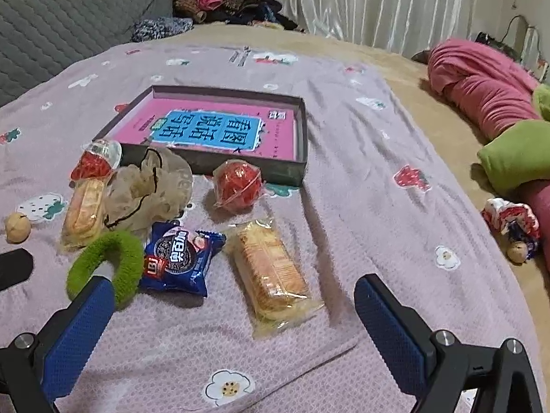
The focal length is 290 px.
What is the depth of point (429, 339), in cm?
6.3
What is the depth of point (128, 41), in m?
1.18
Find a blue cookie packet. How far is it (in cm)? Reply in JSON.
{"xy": [180, 258], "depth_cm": 22.9}
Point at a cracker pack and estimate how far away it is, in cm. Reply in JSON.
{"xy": [272, 272], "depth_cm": 21.8}
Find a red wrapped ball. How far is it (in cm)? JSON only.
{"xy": [237, 183], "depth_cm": 28.7}
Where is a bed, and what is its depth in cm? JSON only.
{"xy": [333, 359], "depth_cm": 18.5}
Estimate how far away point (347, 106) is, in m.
0.56
